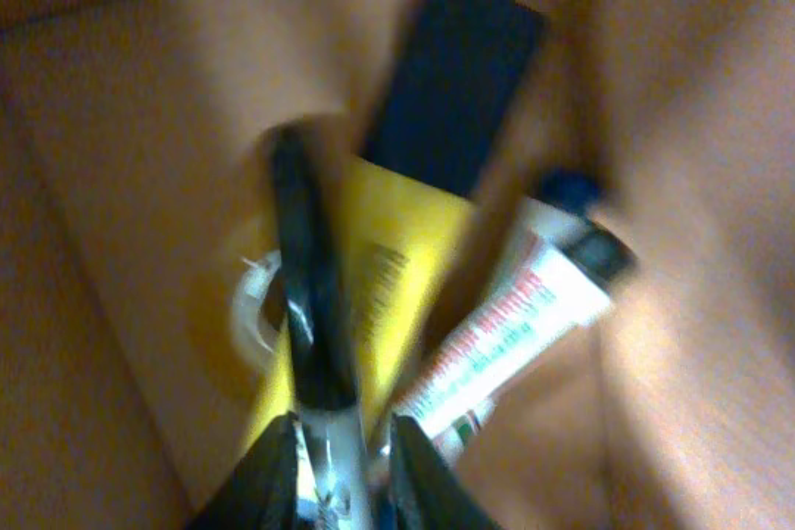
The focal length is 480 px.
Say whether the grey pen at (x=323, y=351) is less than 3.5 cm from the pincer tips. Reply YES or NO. YES
